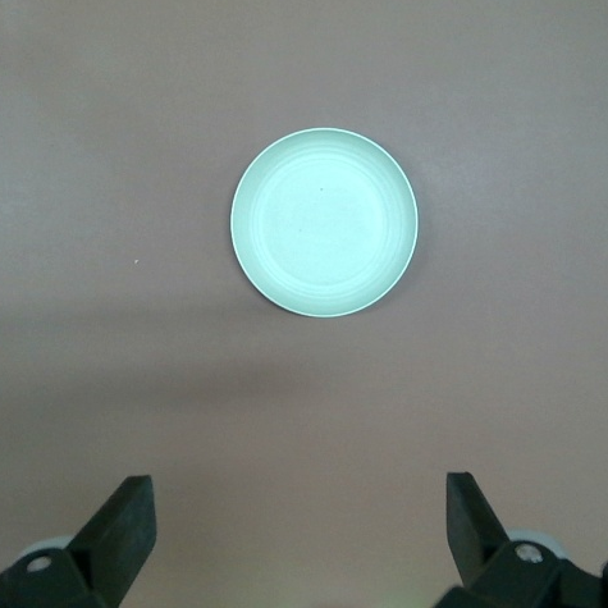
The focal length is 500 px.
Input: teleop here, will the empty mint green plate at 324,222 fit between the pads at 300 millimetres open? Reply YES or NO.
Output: YES
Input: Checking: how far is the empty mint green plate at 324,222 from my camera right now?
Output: about 615 millimetres
